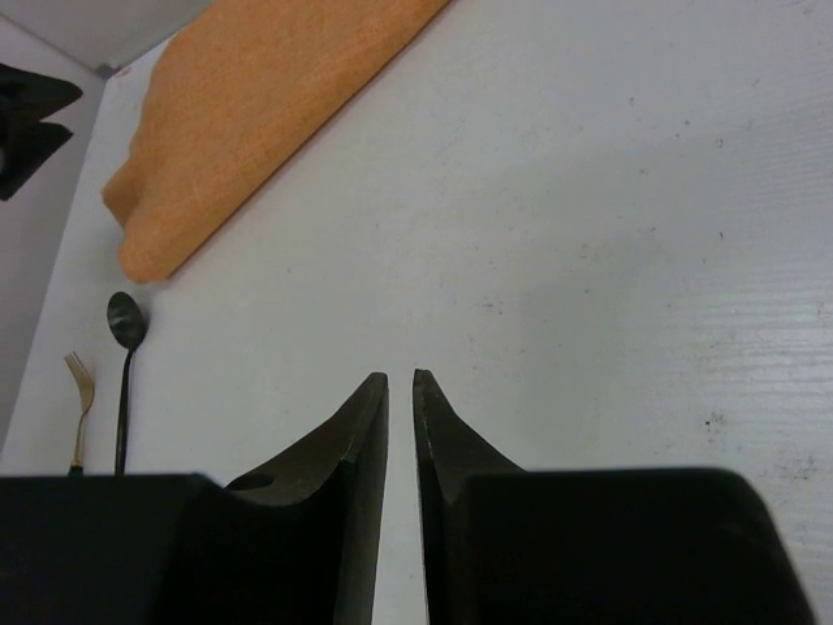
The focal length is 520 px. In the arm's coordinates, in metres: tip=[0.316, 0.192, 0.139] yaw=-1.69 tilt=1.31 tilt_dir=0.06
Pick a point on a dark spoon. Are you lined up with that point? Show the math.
Dark spoon: at (128, 326)
Going straight down, the gripper lands at: (549, 433)
Error right in the picture: about -0.372 m
Error up in the picture: about 0.127 m
Picture right, in the arm's axes = (cos(yaw), sin(yaw)) = (cos(-1.69), sin(-1.69)) = (-0.119, -0.993)
Picture up, in the arm's axes = (-sin(yaw), cos(yaw)) = (0.993, -0.119)
Move = error right * picture right + error up * picture up = -0.372 * (-0.119, -0.993) + 0.127 * (0.993, -0.119) = (0.170, 0.354) m
New position = tip + move = (0.316, 0.192) + (0.170, 0.354) = (0.486, 0.546) m
Distance to move = sqrt(0.170^2 + 0.354^2) = 0.393 m
Lined up (within 0.02 m)? 0.393 >= 0.02, so no
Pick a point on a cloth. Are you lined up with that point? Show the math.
Cloth: at (262, 70)
Going straight down, the gripper lands at: (549, 433)
Error right in the picture: about -0.210 m
Error up in the picture: about 0.322 m
Picture right, in the arm's axes = (cos(yaw), sin(yaw)) = (cos(-1.69), sin(-1.69)) = (-0.119, -0.993)
Picture up, in the arm's axes = (-sin(yaw), cos(yaw)) = (0.993, -0.119)
Move = error right * picture right + error up * picture up = -0.210 * (-0.119, -0.993) + 0.322 * (0.993, -0.119) = (0.345, 0.170) m
New position = tip + move = (0.316, 0.192) + (0.345, 0.170) = (0.661, 0.362) m
Distance to move = sqrt(0.345^2 + 0.170^2) = 0.385 m
Lined up (within 0.02 m)? 0.385 >= 0.02, so no
